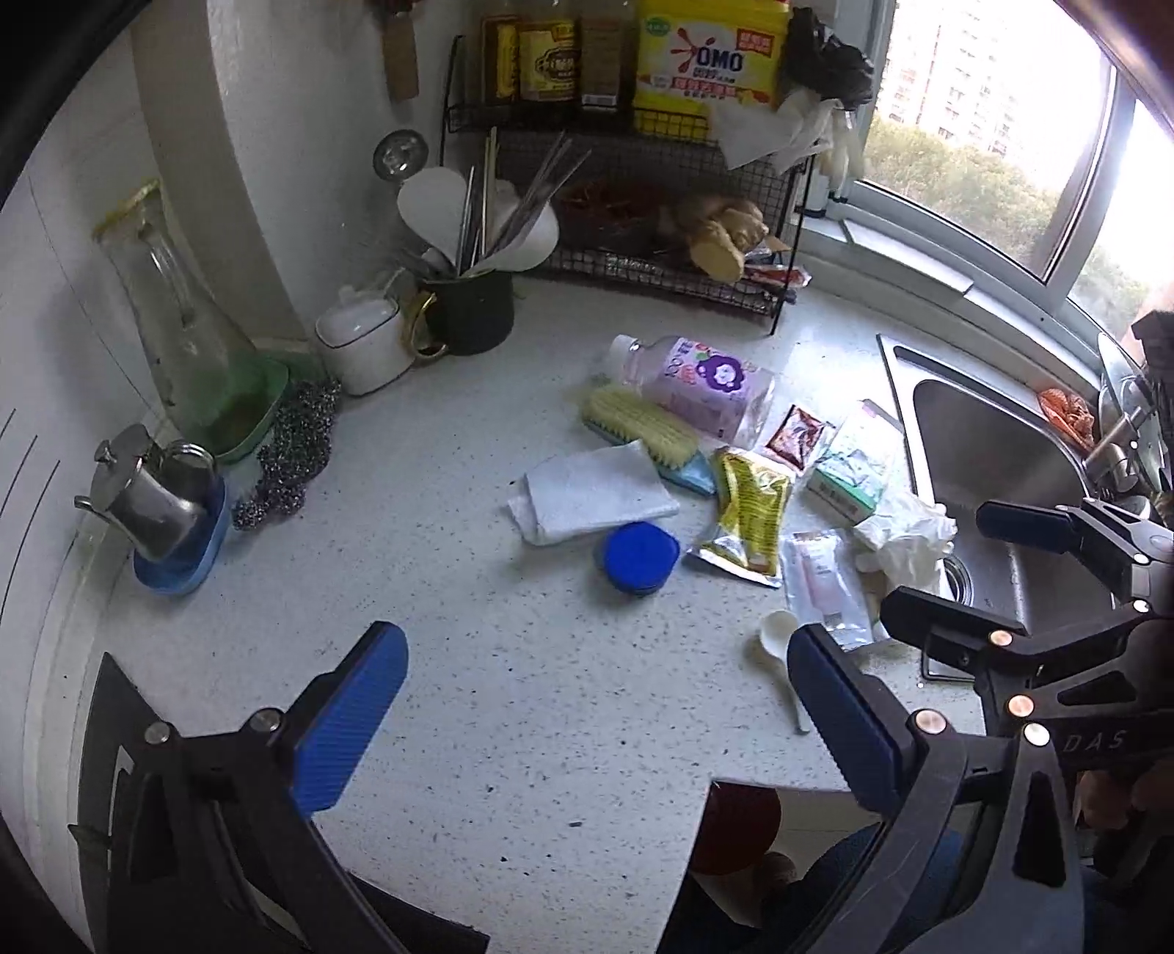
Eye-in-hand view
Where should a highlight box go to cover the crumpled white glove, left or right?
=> right
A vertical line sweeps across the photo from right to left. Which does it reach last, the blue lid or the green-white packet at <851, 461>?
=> the blue lid
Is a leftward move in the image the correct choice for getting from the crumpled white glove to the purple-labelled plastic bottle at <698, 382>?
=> yes
